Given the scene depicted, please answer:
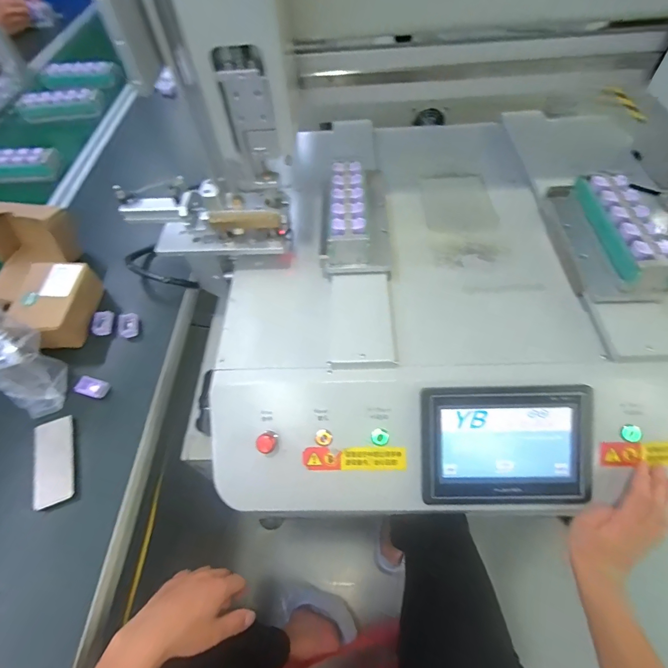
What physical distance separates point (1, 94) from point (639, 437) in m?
1.47

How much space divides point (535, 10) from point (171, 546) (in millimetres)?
1276

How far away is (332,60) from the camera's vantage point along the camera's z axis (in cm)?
46.6

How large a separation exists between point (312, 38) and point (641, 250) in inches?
18.13

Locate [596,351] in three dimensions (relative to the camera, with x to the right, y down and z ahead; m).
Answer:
(0.330, 0.022, 0.477)

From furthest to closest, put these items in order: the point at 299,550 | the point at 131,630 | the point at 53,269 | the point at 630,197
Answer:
the point at 299,550, the point at 53,269, the point at 630,197, the point at 131,630

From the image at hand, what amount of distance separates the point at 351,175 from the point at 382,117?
0.38 meters

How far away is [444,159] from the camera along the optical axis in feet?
2.42

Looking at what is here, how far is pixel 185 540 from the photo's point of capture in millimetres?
1036

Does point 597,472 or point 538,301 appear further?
point 538,301

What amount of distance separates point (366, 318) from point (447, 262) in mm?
175

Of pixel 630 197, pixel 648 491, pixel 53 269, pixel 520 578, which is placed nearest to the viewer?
pixel 648 491

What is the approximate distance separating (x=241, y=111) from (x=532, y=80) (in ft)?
1.28

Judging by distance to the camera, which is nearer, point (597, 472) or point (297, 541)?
point (597, 472)

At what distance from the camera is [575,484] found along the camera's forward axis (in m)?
0.45

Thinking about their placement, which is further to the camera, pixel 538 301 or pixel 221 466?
pixel 538 301

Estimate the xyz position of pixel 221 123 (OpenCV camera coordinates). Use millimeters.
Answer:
(-122, -229, 413)

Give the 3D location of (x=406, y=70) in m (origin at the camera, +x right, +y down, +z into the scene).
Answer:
(0.093, -0.336, 0.485)

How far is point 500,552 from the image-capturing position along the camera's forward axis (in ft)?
3.07

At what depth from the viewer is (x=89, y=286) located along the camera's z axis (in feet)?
1.90

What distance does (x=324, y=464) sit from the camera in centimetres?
47.9

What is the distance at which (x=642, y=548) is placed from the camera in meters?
0.43

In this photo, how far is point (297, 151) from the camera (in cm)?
72.4
